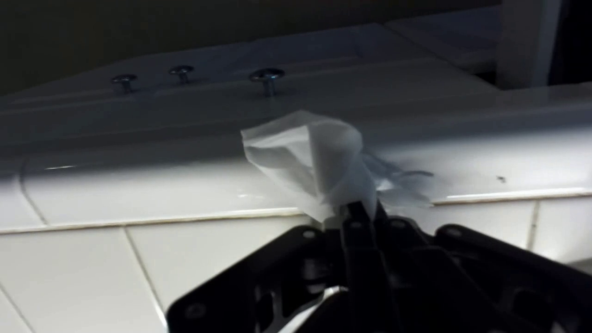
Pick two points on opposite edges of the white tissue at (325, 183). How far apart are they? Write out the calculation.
True span ~ 4.5 cm
Opposite edges: (307, 214), (357, 131)
Apparent span = sqrt((357 - 307)**2 + (214 - 131)**2) = 97 px
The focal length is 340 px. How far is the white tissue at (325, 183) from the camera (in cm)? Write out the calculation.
Depth = focal length * true span / apparent span = 340 * 4.5 / 97 = 15.8 cm
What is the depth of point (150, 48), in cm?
104.6
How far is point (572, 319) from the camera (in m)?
0.089
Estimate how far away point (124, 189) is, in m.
0.183
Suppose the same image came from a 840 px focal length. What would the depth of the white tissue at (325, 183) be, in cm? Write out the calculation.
Depth = focal length * true span / apparent span = 840 * 4.5 / 97 = 39.0 cm
